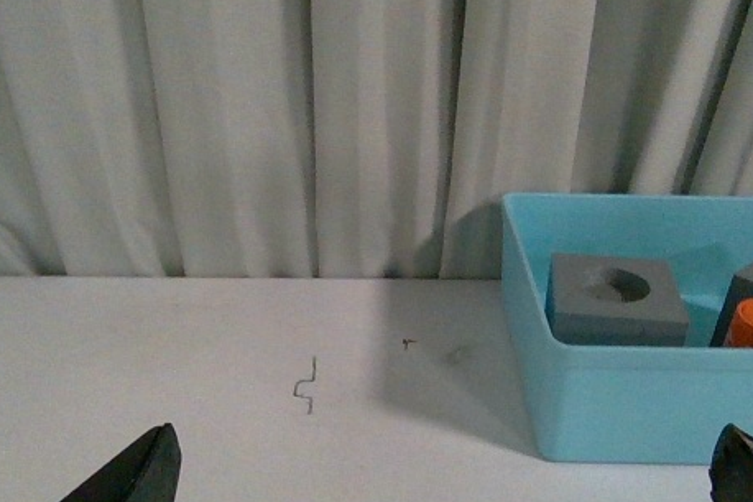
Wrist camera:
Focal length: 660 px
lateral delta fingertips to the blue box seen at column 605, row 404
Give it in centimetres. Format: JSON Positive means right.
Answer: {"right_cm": 13.9}
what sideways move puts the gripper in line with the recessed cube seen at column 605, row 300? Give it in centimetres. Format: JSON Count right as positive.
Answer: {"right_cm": 15.9}
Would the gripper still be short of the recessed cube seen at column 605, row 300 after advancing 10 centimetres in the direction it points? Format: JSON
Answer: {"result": true}
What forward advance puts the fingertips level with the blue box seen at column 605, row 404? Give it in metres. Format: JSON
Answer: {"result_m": 0.246}
